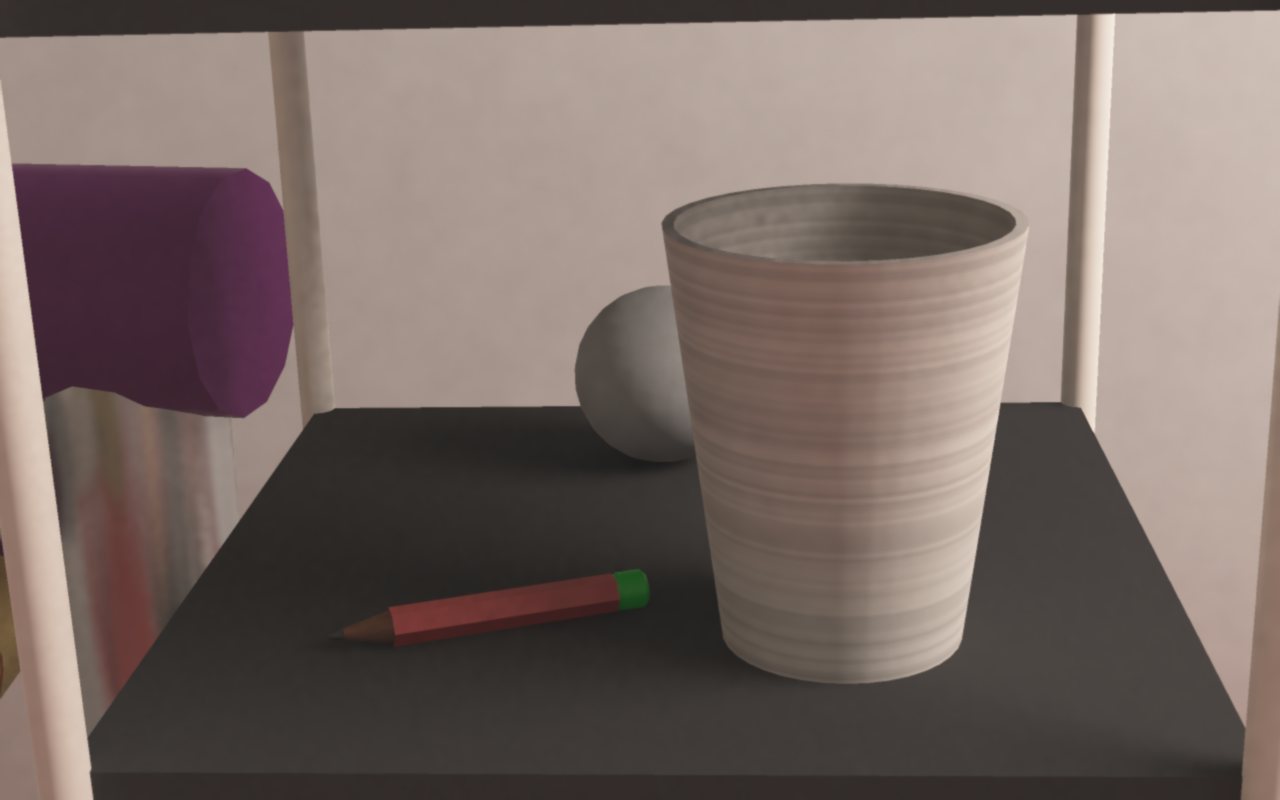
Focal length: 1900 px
closest between the surface at x=25, y=41 and the surface at x=844, y=409: the surface at x=844, y=409
the pencil located at x=501, y=609 → the surface at x=25, y=41 length: 0.826 m
estimated 3D distance, the cup located at x=844, y=413 to the surface at x=525, y=524: 0.162 m
more distant of the cup located at x=844, y=413 / the surface at x=525, y=524: the surface at x=525, y=524
depth at the surface at x=1055, y=638: 0.483 m
the pencil located at x=501, y=609/the surface at x=117, y=3 farther from lens: the pencil located at x=501, y=609
depth reading for the surface at x=1146, y=630: 0.486 m
measured distance the surface at x=1146, y=630 to the surface at x=117, y=3: 0.292 m
